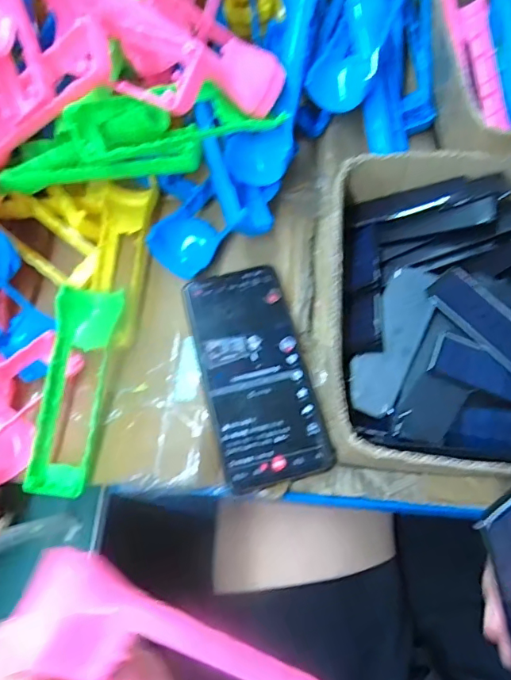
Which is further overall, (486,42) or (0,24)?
(486,42)

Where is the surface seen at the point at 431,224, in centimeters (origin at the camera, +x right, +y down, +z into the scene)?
(12.7, -8.3, 35.3)

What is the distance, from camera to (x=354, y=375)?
323 millimetres

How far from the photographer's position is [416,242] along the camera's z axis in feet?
1.150

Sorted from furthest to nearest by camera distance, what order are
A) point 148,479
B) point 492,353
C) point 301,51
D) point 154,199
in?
point 154,199
point 301,51
point 148,479
point 492,353

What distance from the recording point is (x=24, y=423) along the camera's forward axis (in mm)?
388

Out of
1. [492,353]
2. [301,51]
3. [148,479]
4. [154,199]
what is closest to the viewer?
[492,353]

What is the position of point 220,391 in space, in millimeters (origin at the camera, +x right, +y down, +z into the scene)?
(-26, 38, 354)

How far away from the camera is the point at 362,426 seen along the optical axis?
0.321 meters

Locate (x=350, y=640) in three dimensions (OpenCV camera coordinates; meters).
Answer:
(0.072, 0.227, 0.370)

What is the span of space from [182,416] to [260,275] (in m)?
0.125

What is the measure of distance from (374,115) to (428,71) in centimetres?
6.9

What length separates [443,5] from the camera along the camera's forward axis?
40.3 cm

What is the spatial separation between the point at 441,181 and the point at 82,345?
30.3cm

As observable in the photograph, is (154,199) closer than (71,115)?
No

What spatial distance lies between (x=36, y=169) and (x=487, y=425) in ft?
1.212

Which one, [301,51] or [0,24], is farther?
[301,51]

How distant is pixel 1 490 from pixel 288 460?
0.247 meters

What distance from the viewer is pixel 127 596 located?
21.5cm

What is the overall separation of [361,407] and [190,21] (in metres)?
0.308

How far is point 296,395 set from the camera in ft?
1.151

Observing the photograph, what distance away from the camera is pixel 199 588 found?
1.406ft

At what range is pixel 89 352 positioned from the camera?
1.275 feet
